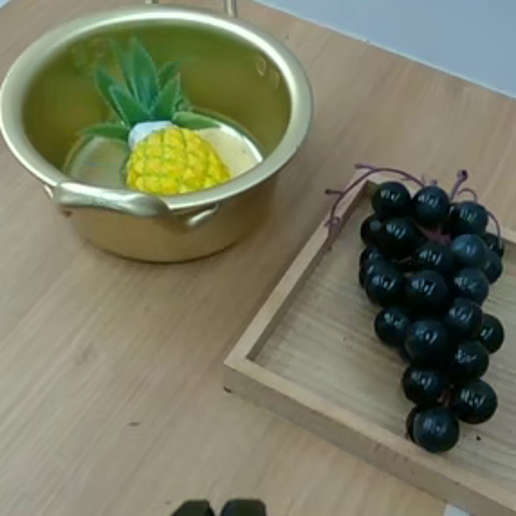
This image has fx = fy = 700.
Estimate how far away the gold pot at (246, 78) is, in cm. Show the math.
Real size ≈ 15.9 cm
Opposite edges: (87, 16), (248, 229)
Apparent size = √((248 − 87)² + (229 − 16)²) = 267 px
Depth = focal length × real size ÷ apparent size = 700 × 15.9 ÷ 267 = 41.7 cm
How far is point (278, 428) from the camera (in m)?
0.352
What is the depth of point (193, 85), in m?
0.444
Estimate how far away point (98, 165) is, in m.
0.419
